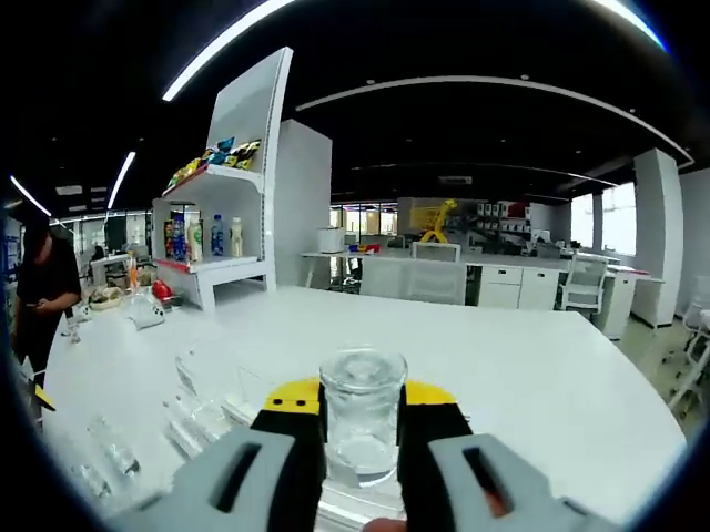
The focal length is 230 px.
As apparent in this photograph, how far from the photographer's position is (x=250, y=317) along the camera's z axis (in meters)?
0.701

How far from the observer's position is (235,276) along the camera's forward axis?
84.3cm

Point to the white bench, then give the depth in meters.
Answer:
(533, 376), 0.348 meters

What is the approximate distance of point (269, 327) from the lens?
637 millimetres

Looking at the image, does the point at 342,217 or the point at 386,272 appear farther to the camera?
the point at 342,217

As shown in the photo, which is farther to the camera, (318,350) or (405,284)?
(405,284)

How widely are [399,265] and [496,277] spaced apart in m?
1.390

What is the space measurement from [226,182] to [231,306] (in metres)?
0.519

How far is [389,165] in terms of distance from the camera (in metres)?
4.649

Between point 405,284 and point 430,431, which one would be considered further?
point 405,284

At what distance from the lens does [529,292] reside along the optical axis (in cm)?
173.9

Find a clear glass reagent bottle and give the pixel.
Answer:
(359, 411)

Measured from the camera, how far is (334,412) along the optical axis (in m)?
0.088

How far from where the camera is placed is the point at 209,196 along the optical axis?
1021 mm

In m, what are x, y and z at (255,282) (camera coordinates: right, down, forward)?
(-0.598, 0.081, 1.201)

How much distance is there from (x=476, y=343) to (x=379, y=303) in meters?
0.418

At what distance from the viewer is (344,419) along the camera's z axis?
8.6 centimetres

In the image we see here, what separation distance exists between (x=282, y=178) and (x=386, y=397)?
9.435ft

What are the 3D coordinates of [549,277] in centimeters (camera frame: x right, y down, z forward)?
(169.8, 9.3, 163.7)
